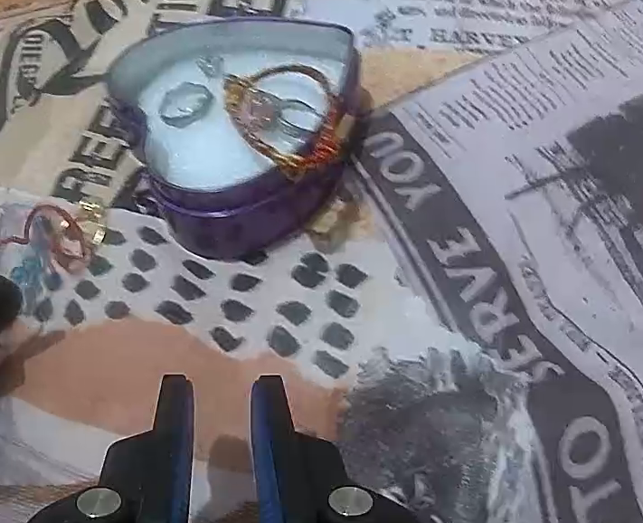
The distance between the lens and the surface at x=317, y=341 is 16.8 centimetres.
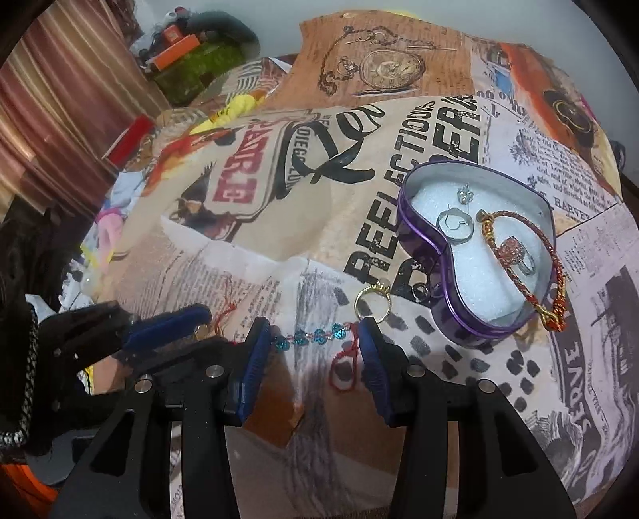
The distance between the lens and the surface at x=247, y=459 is 8.2 centimetres.
